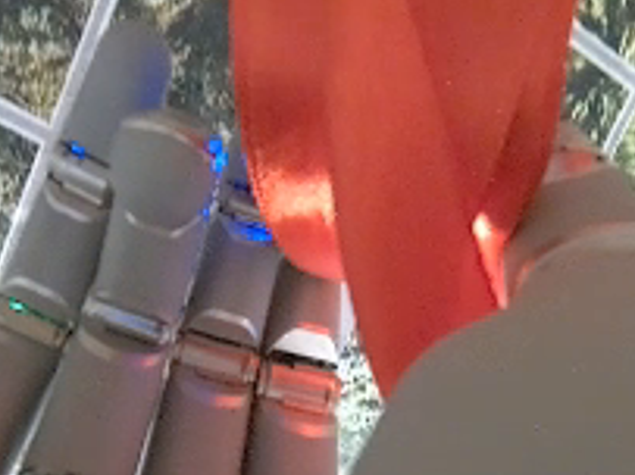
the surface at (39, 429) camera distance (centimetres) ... 10
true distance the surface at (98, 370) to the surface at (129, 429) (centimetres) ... 1
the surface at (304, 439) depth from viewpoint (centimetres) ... 11
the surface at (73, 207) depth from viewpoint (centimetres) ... 11
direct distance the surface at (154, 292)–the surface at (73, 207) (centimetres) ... 2
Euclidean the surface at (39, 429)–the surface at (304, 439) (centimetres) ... 4
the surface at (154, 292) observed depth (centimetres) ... 11
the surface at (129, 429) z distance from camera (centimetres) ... 10
